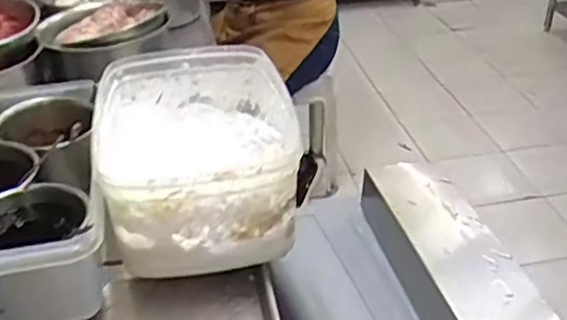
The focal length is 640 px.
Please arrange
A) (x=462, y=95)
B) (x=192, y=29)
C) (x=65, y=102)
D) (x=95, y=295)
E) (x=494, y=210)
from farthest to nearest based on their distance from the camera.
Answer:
(x=462, y=95)
(x=494, y=210)
(x=192, y=29)
(x=65, y=102)
(x=95, y=295)

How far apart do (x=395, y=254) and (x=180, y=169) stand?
0.364 metres

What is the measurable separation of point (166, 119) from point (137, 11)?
0.226 metres

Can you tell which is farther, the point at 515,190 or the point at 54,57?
the point at 515,190

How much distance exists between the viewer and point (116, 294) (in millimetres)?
689

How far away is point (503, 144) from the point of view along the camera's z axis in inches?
90.27

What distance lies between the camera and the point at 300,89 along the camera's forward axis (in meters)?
1.915

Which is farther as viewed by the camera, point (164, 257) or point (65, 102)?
point (65, 102)

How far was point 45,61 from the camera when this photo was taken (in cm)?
92.4

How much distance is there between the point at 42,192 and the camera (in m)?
0.637

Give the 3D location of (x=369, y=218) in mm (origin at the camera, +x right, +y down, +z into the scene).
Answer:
(143, 97, 1063)

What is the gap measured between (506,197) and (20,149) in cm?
174.6

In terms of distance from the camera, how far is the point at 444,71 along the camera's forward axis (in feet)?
8.240

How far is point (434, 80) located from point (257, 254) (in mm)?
1961

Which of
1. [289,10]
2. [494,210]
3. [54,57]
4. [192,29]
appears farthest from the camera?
[494,210]

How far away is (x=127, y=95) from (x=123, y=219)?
0.799 feet

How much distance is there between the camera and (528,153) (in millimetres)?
2321

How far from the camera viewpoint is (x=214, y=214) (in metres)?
0.615

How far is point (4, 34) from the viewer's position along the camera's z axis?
2.836 ft

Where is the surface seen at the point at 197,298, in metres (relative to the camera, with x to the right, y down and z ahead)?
(-0.091, 0.146, 0.679)

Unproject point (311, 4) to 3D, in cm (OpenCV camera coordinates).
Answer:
(6.9, -39.0, 161.0)

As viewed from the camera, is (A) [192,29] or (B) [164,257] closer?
(B) [164,257]

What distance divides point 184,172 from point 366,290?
1.151ft
